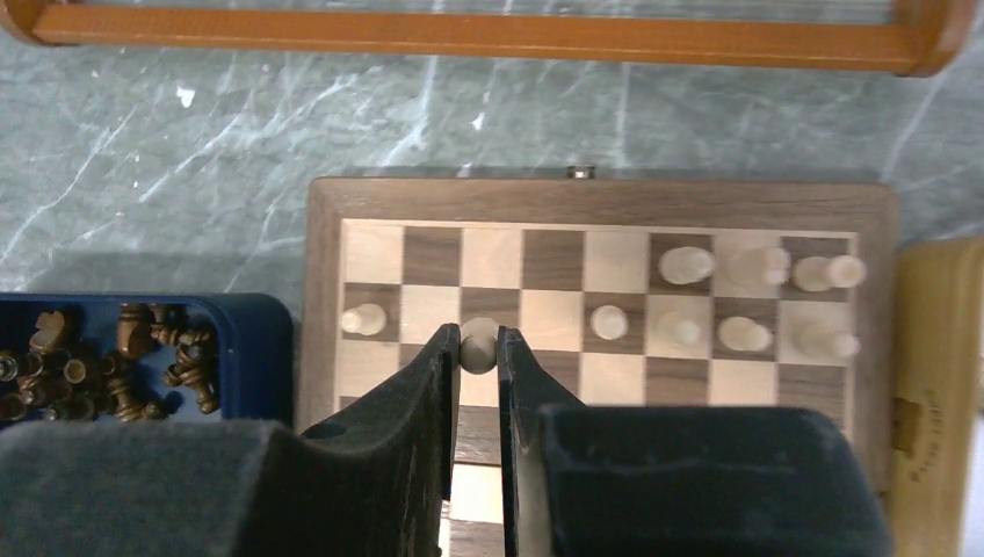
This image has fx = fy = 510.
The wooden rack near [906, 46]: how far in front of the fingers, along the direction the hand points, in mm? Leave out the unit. 150
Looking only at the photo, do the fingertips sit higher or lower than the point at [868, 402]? Higher.
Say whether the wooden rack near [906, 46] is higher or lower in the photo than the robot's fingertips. Higher.
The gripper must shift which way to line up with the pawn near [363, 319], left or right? left
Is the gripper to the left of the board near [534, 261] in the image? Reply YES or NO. YES.
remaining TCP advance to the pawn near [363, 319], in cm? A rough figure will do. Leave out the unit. 6
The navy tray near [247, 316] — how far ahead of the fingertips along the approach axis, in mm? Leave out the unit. 64
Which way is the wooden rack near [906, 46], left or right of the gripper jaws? right
